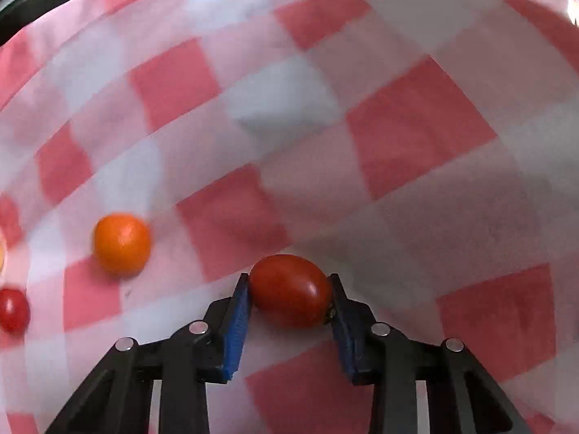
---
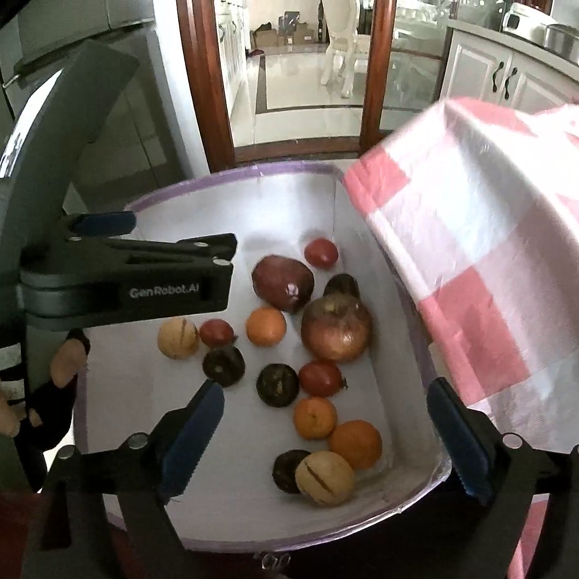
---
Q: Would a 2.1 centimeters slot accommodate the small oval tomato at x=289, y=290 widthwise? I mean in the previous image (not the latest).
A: no
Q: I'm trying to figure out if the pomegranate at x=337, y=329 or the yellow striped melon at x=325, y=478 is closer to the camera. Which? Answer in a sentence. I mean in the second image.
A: That's the yellow striped melon.
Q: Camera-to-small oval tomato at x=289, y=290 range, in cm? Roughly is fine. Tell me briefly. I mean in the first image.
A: Roughly 10 centimeters from the viewpoint.
